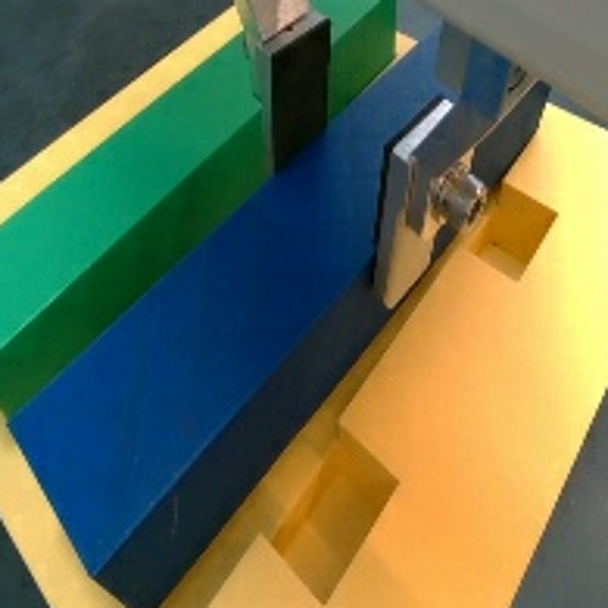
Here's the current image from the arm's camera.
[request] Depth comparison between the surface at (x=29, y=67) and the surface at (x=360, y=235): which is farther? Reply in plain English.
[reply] The surface at (x=29, y=67), it's more distant.
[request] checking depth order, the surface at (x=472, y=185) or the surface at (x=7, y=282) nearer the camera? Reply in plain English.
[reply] The surface at (x=472, y=185) is in front.
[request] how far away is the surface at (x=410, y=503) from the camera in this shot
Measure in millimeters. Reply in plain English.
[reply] It's roughly 133 millimeters from the lens.
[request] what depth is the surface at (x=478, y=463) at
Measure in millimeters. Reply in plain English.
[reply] Approximately 136 millimeters.
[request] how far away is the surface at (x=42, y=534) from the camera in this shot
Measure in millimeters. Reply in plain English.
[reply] It's 138 millimeters away.
